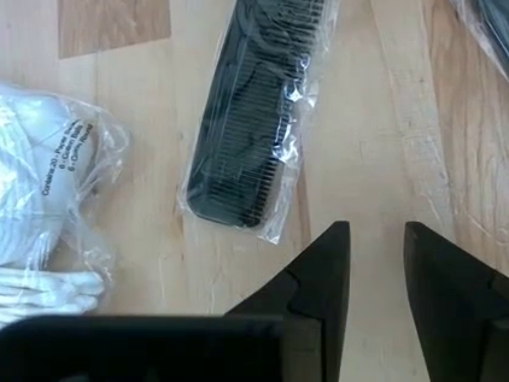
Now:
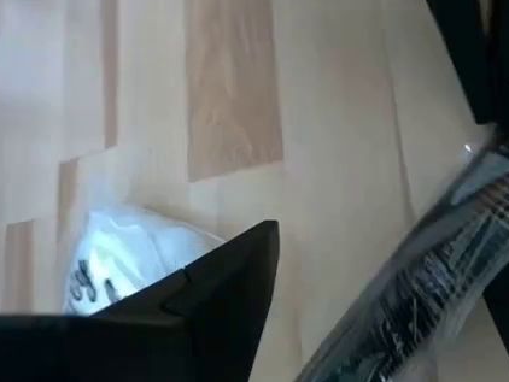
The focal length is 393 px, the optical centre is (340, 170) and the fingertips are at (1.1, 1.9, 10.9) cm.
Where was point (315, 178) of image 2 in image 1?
[204, 57]
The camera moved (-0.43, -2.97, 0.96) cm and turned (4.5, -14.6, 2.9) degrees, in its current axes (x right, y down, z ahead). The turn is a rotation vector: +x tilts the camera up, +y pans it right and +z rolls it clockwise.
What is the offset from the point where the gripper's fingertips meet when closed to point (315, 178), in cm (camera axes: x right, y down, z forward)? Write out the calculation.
Match in image 1: (204, 57)
Lens distortion: small
Corrected for the turn = (204, 57) rotated by (-4.5, 14.6, -2.9) degrees = (306, 99)
Shift in y = 99 - 178 = -79 px
Pixels from centre = 99 - 170 = -71 px
Depth = (focal length × move down - pixels from centre × move ahead) / shift = (393 × (-2.97) - (-71) × 0.96) / (-79) = (-1167.21 - (-68.16)) / (-79) = -1099.05 / (-79) = 13.9 cm
Right of the camera = (x - centre x) × depth / focal length = (315 - 340) × 13.9 / 393 = -0.9 cm
Down from the camera = (y - centre y) × depth / focal length = (178 - 170) × 13.9 / 393 = 0.3 cm
Offset = (right, down, depth) - fingertips = (-0.9, 0.3, 13.9) - (1.1, 1.9, 10.9) = (-2.0, -1.6, 3.0) cm
Between the fingers? no
